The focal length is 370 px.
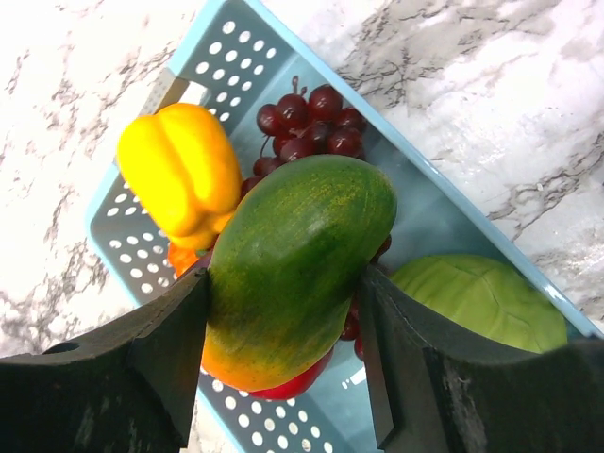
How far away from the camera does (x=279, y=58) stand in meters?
0.27

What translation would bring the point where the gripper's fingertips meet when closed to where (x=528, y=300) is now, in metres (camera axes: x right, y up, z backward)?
(0.106, -0.012, -0.014)

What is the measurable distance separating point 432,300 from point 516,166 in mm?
117

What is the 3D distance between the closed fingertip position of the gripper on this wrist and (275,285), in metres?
0.03

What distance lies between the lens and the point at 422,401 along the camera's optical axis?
8.0 centimetres

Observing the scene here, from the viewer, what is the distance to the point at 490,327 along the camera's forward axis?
6.08 inches

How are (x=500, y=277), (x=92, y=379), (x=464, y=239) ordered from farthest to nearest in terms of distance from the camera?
(x=464, y=239)
(x=500, y=277)
(x=92, y=379)

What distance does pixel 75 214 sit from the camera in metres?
0.41

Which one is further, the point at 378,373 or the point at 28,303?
the point at 28,303

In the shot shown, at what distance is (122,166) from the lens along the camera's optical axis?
22.7 cm

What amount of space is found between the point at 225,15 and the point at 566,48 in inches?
7.72

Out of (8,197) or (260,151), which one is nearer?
(260,151)

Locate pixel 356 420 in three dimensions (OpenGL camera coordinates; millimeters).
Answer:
(41, -152, -293)

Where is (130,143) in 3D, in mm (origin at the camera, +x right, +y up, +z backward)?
(-105, 52, -222)

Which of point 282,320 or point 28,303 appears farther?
point 28,303

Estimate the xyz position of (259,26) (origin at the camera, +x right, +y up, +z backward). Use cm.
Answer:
(-2.9, 12.8, -23.2)

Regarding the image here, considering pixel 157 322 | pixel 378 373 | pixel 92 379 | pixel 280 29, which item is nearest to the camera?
pixel 92 379

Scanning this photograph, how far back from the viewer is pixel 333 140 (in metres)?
0.21

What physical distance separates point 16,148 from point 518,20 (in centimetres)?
53.1

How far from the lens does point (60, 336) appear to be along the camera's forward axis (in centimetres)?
45.7

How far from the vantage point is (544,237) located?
8.86 inches

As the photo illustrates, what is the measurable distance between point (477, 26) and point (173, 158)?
0.20 m

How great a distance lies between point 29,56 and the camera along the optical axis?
1.356 feet

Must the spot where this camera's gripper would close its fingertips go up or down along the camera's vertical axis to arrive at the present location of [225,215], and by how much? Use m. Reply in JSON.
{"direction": "up", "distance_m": 0.028}

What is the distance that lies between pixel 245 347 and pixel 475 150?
0.19m

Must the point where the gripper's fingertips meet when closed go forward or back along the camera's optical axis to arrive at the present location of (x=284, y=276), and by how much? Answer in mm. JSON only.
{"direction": "back", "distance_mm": 27}

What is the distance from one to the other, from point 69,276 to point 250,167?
28.7cm
